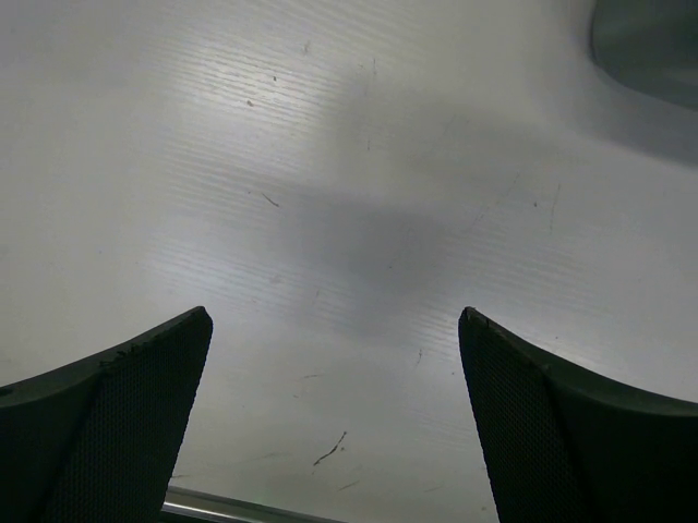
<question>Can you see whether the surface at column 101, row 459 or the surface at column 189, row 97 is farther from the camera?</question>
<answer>The surface at column 189, row 97 is the more distant one.</answer>
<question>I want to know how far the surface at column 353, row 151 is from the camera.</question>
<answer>Close to 256 millimeters.</answer>
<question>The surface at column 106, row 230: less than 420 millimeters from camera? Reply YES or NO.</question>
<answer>YES</answer>
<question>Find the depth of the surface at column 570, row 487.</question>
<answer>73 millimeters.</answer>
